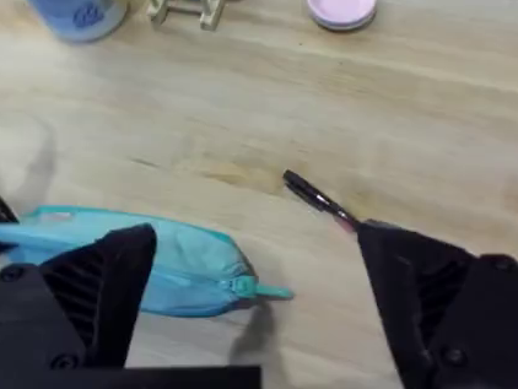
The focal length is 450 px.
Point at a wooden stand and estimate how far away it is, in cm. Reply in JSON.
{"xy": [163, 4], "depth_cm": 55.2}
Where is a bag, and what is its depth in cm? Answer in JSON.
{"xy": [204, 279], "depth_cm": 35.3}
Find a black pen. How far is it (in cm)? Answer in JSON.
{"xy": [302, 188], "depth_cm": 44.9}
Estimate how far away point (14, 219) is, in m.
0.39
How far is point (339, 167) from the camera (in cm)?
46.4
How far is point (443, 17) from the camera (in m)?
0.52
